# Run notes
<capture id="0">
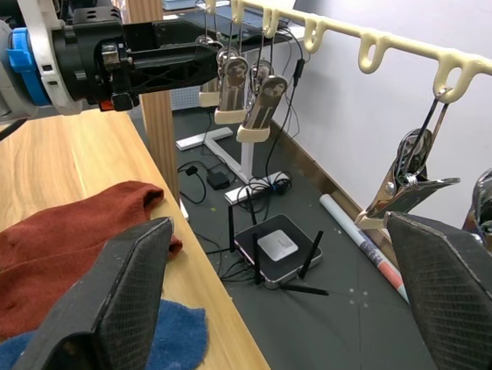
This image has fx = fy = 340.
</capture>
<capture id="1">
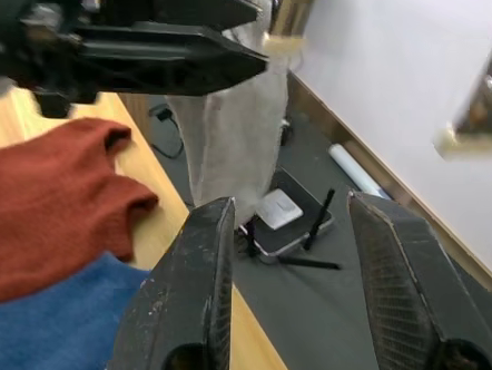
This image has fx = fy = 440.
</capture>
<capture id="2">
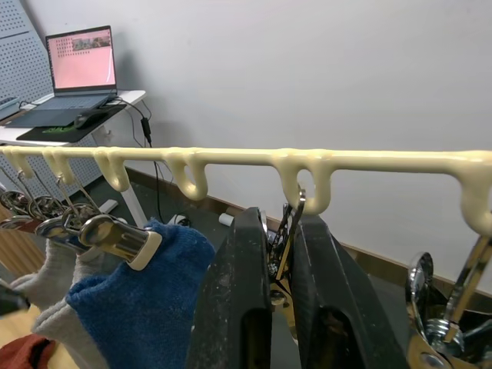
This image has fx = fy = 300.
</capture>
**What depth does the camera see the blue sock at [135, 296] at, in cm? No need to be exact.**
Estimated at 15 cm.

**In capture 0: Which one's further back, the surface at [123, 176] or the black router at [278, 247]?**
My answer is the black router at [278, 247].

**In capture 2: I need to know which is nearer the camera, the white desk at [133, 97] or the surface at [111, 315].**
The surface at [111, 315] is the nearer one.

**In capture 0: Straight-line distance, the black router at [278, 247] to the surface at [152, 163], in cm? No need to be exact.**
~70 cm

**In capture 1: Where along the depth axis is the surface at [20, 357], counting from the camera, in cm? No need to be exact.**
The depth is 27 cm.

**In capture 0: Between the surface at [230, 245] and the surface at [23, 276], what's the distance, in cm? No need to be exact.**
~81 cm

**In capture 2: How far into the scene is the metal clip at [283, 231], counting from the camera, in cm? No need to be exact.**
8 cm from the camera.

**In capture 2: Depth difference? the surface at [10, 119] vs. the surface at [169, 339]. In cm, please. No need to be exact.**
92 cm behind.

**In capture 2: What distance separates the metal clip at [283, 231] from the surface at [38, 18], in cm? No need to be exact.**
That's roughly 173 cm.

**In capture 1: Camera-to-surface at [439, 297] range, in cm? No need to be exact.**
I'd estimate 6 cm.

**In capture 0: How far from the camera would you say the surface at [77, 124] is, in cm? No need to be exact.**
Around 57 cm.

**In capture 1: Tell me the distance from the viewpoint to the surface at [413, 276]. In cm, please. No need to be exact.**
Close to 7 cm.

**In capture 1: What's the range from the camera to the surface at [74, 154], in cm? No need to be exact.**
39 cm or so.

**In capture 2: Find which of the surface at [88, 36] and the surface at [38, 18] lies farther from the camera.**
The surface at [38, 18] is further away.

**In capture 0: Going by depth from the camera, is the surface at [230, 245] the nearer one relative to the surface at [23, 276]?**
no

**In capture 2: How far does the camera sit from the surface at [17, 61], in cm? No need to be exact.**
Somewhere near 129 cm.

